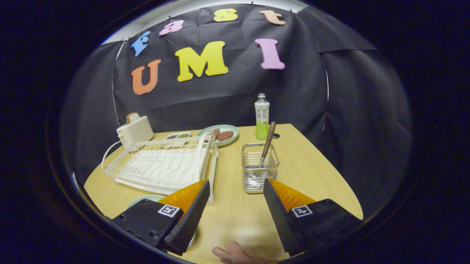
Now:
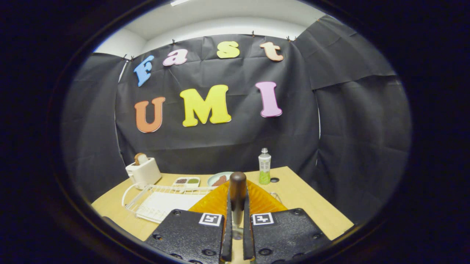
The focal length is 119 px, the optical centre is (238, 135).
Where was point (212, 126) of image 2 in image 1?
[207, 78]
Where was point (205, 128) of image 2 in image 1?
[201, 81]
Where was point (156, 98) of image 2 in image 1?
[152, 61]
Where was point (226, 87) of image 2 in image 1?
[223, 42]
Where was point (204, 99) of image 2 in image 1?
[199, 54]
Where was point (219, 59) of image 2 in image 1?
[216, 23]
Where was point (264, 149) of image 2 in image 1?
[261, 94]
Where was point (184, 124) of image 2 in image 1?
[179, 79]
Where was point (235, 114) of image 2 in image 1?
[233, 66]
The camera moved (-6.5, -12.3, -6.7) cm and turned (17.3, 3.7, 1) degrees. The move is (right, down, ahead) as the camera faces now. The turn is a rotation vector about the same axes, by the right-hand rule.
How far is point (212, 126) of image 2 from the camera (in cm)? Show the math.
Match in image 1: (207, 78)
Lens distortion: too large to triangulate
Estimated depth ≈ 79.3 cm
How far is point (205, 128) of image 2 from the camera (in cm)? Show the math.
Match in image 1: (201, 81)
Lens distortion: too large to triangulate
Estimated depth ≈ 79.0 cm
